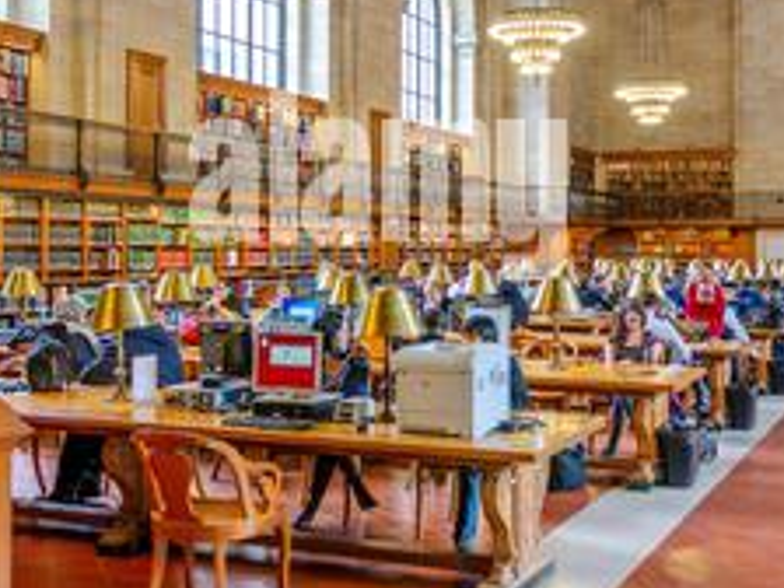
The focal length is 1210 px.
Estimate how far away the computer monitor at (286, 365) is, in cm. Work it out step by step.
Opposite edges: (252, 361), (322, 361)
Real size ≈ 30.8 cm
Size in pixels = 322 - 252 = 70 px
Depth = focal length × real size / size in pixels = 1210 × 30.8 / 70 = 532.4 cm
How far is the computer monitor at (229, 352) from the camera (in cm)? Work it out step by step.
Opposite edges: (226, 320), (226, 377)
Real size ≈ 29.4 cm
Size in pixels = 377 - 320 = 57 px
Depth = focal length × real size / size in pixels = 1210 × 29.4 / 57 = 624.1 cm
